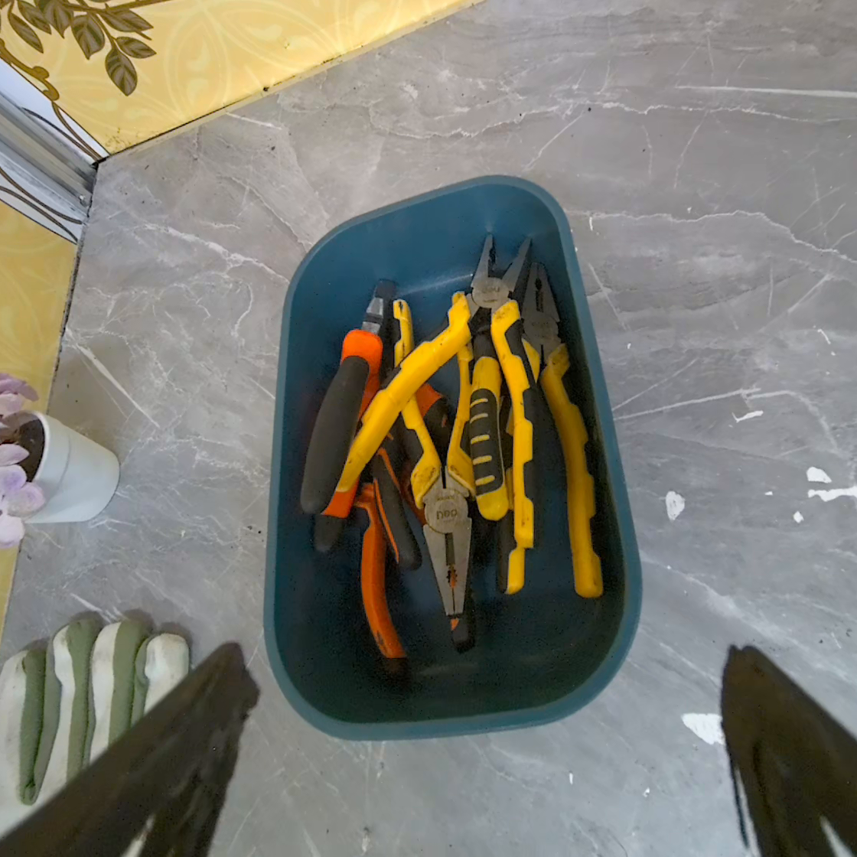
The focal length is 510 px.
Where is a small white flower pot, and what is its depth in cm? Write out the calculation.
Pixel: (76, 479)
Endpoints: (69, 427), (74, 521)
Apparent span = √((74 − 69)² + (521 − 427)²) = 94 px
Physical span ≈ 6.0 cm
Distance from the camera = focal length × physical span / apparent span = 510 × 6.0 / 94 = 32.6 cm
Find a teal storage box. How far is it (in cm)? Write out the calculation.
Pixel: (545, 657)
Endpoints: (378, 209), (477, 732)
Apparent span = √((477 − 378)² + (732 − 209)²) = 532 px
Physical span ≈ 24.9 cm
Distance from the camera = focal length × physical span / apparent span = 510 × 24.9 / 532 = 23.9 cm
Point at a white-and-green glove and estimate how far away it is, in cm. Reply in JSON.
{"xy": [71, 695], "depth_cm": 30.7}
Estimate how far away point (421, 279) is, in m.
0.34
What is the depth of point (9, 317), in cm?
46.6
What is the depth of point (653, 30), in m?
0.37
